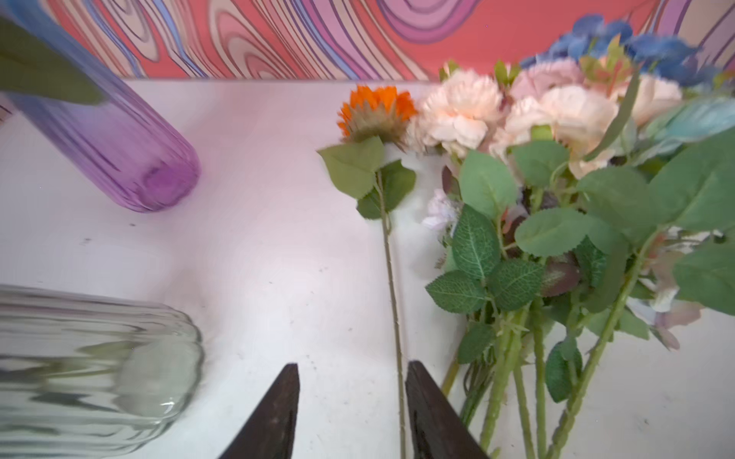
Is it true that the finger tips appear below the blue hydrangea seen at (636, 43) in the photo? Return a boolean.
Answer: true
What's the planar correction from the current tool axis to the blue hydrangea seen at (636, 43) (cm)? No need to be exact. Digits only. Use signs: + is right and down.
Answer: [+26, -12]
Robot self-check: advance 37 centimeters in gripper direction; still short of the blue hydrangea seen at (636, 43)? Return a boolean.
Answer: false
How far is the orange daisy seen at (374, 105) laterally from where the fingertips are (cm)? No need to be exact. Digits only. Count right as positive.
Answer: +3
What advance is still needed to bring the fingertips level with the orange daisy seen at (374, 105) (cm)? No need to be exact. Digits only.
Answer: 25
